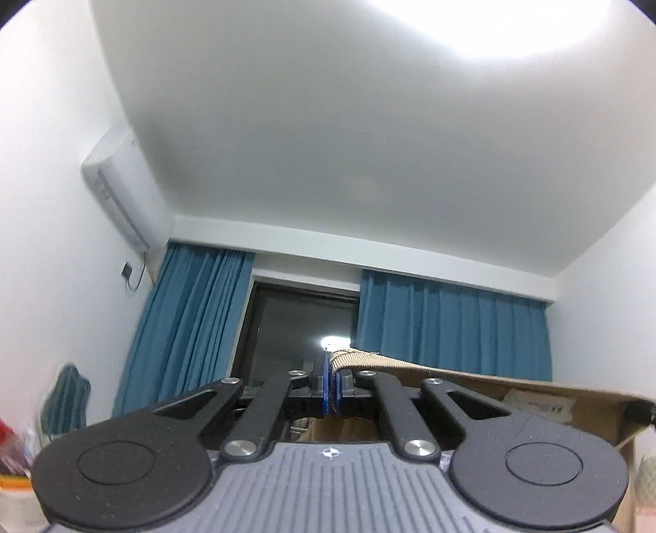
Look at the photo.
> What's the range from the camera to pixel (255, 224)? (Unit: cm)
The depth is 205.9 cm.
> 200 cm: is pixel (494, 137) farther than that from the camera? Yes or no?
No.
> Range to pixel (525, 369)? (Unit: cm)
It's roughly 188.1 cm from the lens.
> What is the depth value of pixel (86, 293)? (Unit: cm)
Pixel (86, 293) sits about 124.3 cm away.
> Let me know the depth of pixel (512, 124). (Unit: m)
It's about 1.061 m away.
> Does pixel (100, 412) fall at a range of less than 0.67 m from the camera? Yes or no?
No.
